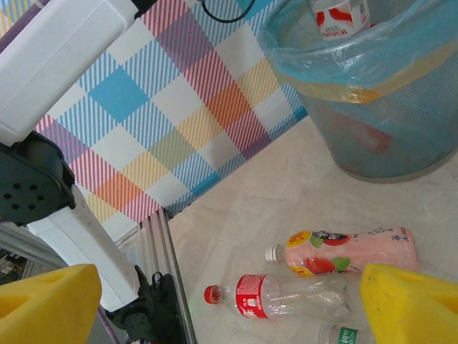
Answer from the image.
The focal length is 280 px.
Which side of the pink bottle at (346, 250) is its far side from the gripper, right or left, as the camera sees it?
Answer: right
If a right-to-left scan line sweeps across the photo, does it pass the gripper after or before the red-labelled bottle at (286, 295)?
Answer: after
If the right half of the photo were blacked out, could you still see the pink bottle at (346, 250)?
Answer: no
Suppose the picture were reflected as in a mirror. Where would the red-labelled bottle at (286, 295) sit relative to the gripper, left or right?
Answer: left
